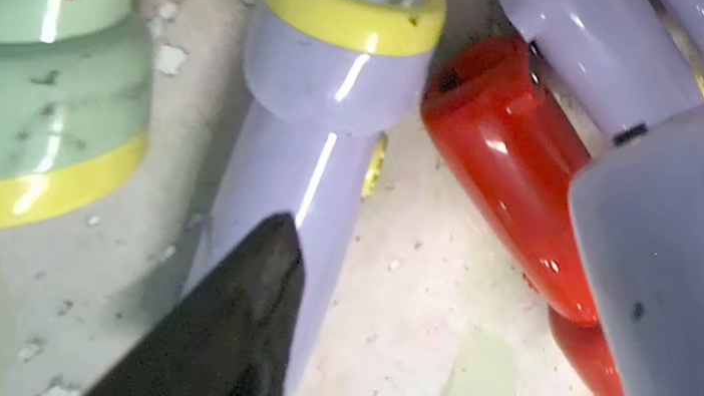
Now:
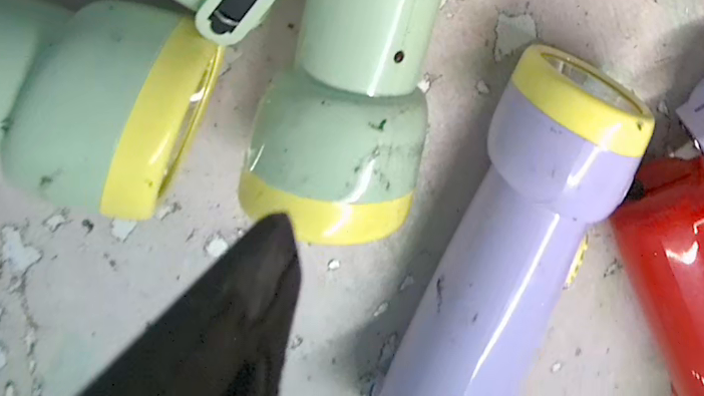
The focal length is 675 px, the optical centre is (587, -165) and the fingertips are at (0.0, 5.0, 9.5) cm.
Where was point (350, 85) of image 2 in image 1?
[7, 35]
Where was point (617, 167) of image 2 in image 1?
[397, 70]
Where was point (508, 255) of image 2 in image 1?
[278, 183]
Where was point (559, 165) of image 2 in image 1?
[316, 81]
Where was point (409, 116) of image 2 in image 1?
[102, 59]
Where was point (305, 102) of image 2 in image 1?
out of view
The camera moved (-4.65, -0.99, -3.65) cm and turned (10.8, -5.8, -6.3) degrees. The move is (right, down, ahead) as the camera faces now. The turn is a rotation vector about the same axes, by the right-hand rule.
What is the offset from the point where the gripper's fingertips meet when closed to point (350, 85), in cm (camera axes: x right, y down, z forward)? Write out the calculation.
In image 1: (7, 35)
Lens distortion: small
Without the rotation = (7, 35) rotated by (-10.8, 5.8, 6.3) degrees = (60, 97)
Disparity in x = 60 - 350 = -290 px
Pixels from centre = 60 - 587 = -527 px
Depth = (focal length * move right - pixels from centre * move ahead) / disparity = (675 * (-4.65) - (-527) * (-3.65)) / (-290) = (-3138.75 - 1923.55) / (-290) = -5062.3 / (-290) = 17.5 cm
Right of the camera ≈ -6.1 cm
Down from the camera ≈ 6.0 cm
From the fingertips = (right, down, depth) - fingertips = (-6.1, 6.0, 17.5) - (0.0, 5.0, 9.5) = (-6.1, 1.0, 8.0) cm
Would the fingertips close on that exact spot? no
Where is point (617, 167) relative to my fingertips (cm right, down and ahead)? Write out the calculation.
In image 1: (397, 70)
Lens distortion: small
Without the rotation = (397, 70) rotated by (-10.8, 5.8, 6.3) degrees = (423, 195)
Disparity in x = 423 - 617 = -194 px
Pixels from centre = 423 - 587 = -164 px
Depth = (focal length * move right - pixels from centre * move ahead) / disparity = (675 * (-4.65) - (-164) * (-3.65)) / (-194) = (-3138.75 - 598.6) / (-194) = -3737.35 / (-194) = 19.3 cm
Right of the camera ≈ 0.9 cm
Down from the camera ≈ 8.8 cm
From the fingertips = (right, down, depth) - fingertips = (0.9, 8.8, 19.3) - (0.0, 5.0, 9.5) = (0.9, 3.8, 9.8) cm
Would the fingertips close on that exact spot? no
